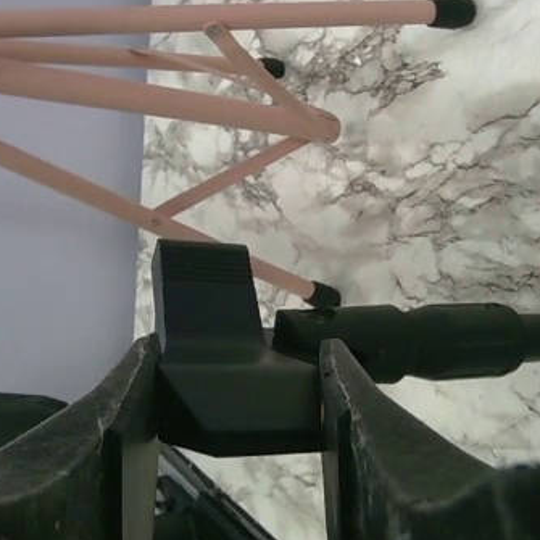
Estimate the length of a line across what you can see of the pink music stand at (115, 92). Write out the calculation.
True span ≈ 12.0 cm
Endpoints: (115, 9), (117, 217)
Apparent span = √((117 − 115)² + (217 − 9)²) = 208 px
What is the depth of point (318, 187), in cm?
50.5
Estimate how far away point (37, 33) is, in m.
0.31
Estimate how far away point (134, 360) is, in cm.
12.0
